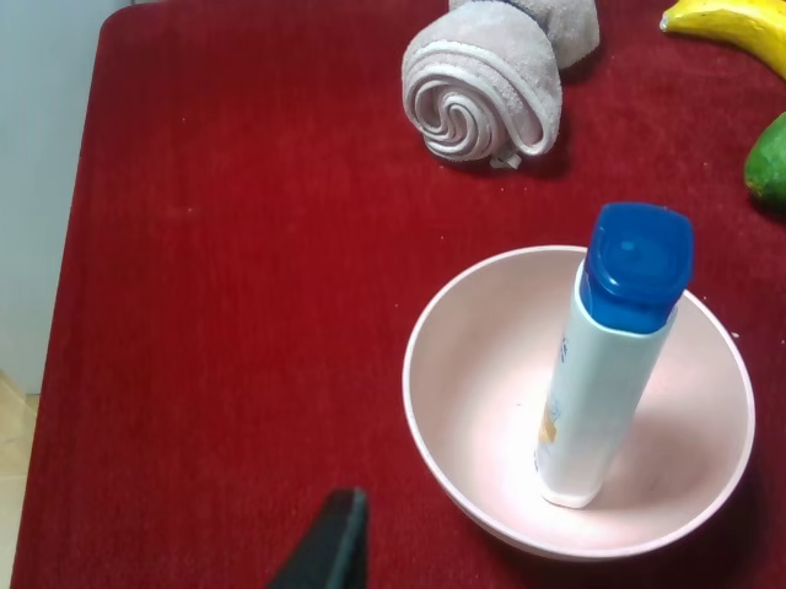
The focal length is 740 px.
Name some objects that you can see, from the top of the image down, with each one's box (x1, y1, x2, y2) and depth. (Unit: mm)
1. rolled gray towel: [402, 1, 561, 167]; 416 mm
2. white bottle blue cap: [580, 202, 694, 334]; 230 mm
3. pink bowl: [403, 245, 754, 560]; 369 mm

